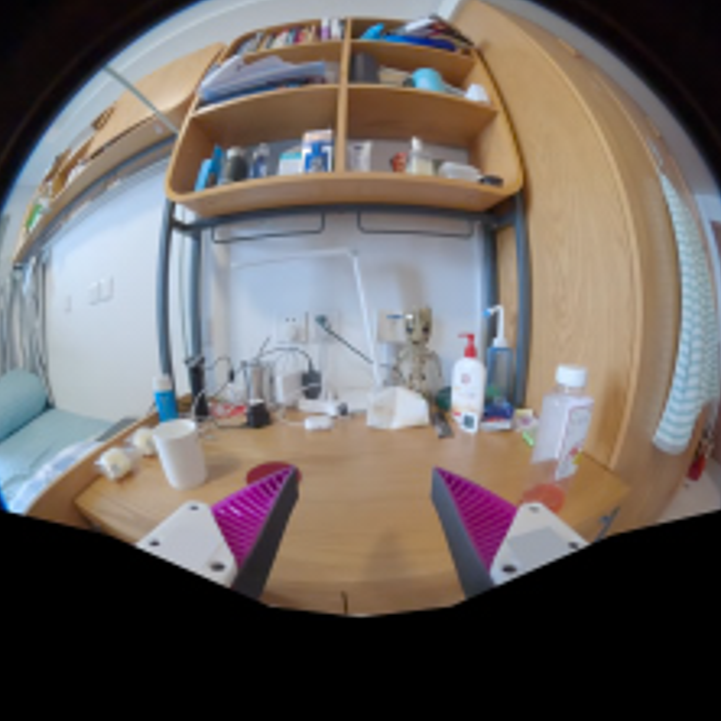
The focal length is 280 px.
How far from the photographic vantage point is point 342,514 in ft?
1.04

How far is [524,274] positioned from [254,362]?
67.2cm

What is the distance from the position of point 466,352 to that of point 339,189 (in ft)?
1.43

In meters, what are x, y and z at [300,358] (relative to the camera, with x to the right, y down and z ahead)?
(-0.161, -0.005, 0.750)

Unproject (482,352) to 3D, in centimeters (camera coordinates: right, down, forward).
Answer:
(35.8, -2.4, 78.5)

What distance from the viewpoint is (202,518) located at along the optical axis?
0.277 ft

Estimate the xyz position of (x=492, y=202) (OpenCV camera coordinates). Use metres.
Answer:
(0.309, -0.370, 0.540)

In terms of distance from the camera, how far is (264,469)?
16.22 inches

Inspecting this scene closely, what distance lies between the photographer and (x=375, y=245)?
0.73 meters

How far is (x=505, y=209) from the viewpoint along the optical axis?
568 mm

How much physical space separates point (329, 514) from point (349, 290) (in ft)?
1.89

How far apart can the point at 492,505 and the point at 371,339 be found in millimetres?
627

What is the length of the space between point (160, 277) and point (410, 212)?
0.61 m

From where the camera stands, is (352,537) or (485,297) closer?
(352,537)

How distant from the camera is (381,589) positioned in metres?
0.20

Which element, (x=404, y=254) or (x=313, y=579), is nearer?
(x=313, y=579)

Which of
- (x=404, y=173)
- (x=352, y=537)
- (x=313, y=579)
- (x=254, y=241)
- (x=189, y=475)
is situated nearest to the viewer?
(x=313, y=579)

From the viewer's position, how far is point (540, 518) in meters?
0.08

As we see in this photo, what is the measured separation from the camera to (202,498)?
319mm

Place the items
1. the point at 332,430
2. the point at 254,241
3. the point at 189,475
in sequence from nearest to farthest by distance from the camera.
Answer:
the point at 189,475
the point at 332,430
the point at 254,241

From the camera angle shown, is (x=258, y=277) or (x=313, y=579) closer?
(x=313, y=579)

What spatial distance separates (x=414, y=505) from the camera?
1.091 feet

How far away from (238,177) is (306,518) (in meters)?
0.66
